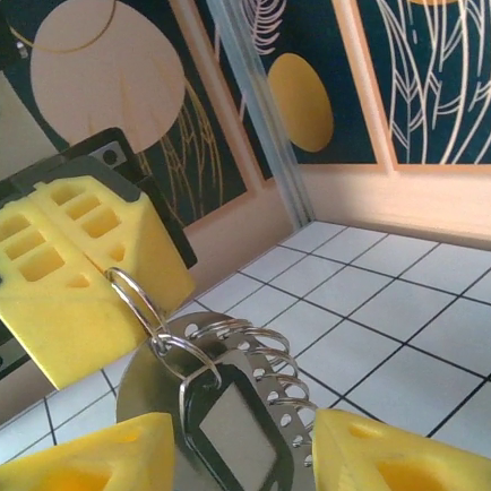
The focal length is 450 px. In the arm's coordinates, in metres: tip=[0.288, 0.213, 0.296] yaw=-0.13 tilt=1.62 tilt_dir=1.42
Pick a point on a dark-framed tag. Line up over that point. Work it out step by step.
Dark-framed tag: at (232, 440)
Spot straight below the gripper: below the image
Gap right in the image ≈ -0.008 m
Gap up in the image ≈ 0.012 m
Image right, in the arm's axes = (cos(yaw), sin(yaw)) = (cos(-0.13), sin(-0.13)) = (0.992, -0.130)
Image up, in the arm's axes = (-sin(yaw), cos(yaw)) = (0.130, 0.992)
Move = gap right × image right + gap up × image up = -0.008 × (0.992, -0.130) + 0.012 × (0.130, 0.992) = (-0.006, 0.013) m
New position = tip + move = (0.288, 0.213) + (-0.006, 0.013) = (0.282, 0.226) m
Distance to move = √((-0.006)² + 0.013²) = 0.014 m
Already lined up (within 0.02 m)? 0.014 < 0.02, so yes
